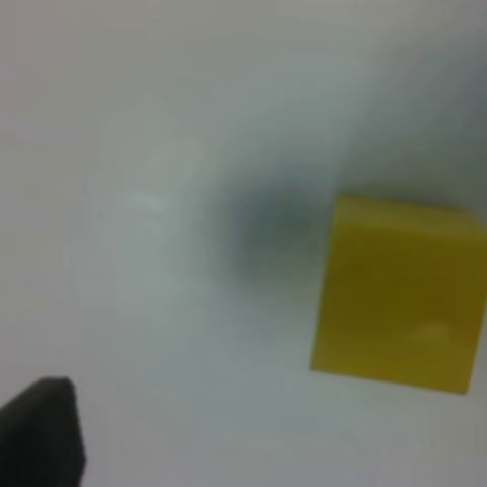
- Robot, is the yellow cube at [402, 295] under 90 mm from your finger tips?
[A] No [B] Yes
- [B] Yes
